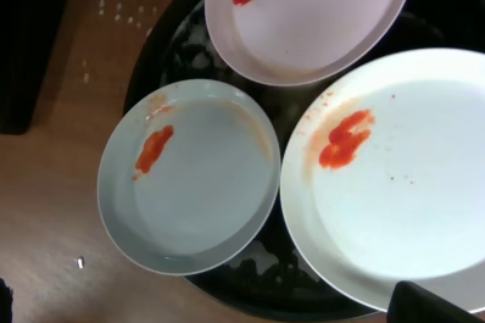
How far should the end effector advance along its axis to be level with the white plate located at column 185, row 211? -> 0.253 meters
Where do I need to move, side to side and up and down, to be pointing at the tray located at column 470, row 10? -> 0.205 meters to the right; 0.048 meters up
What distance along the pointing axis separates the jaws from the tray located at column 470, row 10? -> 0.244 meters
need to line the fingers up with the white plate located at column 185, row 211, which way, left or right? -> Left
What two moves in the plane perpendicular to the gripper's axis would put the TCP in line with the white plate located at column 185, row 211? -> 0.013 meters to the left; 0.137 meters down
